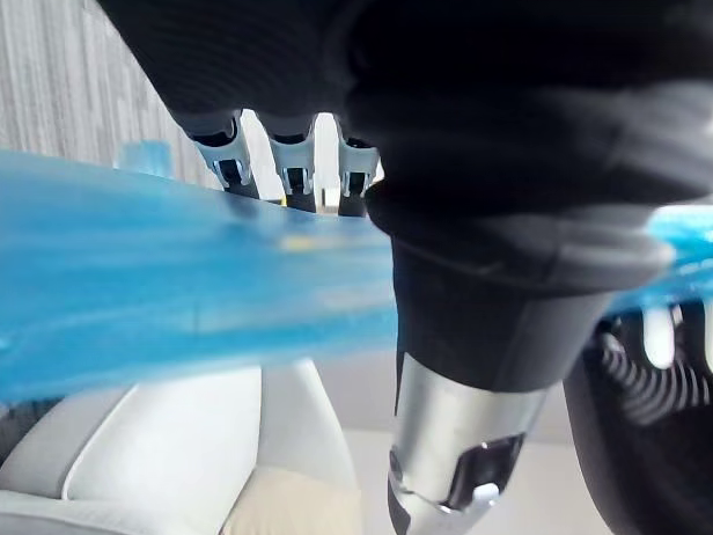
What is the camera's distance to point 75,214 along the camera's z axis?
10.1cm

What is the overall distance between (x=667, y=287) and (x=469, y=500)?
0.11m

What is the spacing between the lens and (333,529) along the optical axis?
74.2cm

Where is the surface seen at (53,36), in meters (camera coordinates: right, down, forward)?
(-0.612, -0.467, 0.728)

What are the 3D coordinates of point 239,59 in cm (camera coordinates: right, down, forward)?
(-2.5, -4.4, 7.6)

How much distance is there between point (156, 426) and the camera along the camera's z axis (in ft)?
1.78

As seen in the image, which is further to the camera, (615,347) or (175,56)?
(615,347)

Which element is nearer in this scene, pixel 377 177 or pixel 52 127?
pixel 377 177

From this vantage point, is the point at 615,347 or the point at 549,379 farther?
the point at 615,347

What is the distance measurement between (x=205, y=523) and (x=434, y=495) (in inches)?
28.94

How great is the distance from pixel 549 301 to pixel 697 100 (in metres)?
0.04

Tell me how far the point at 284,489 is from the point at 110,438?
0.46m

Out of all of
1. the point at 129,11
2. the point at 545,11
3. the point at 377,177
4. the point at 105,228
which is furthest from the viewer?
the point at 377,177

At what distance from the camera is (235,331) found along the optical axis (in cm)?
12.1

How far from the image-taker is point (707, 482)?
9.6 cm

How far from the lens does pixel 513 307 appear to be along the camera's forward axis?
62mm

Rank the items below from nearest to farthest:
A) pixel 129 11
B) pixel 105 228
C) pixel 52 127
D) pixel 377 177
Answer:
pixel 129 11 → pixel 105 228 → pixel 377 177 → pixel 52 127

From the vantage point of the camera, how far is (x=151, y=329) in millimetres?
84

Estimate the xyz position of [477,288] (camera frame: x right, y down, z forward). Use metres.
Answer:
(0.022, 0.004, 0.063)

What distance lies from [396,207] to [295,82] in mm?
37

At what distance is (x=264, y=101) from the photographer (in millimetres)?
87

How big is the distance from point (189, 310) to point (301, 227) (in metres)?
0.07

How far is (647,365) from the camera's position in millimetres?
124
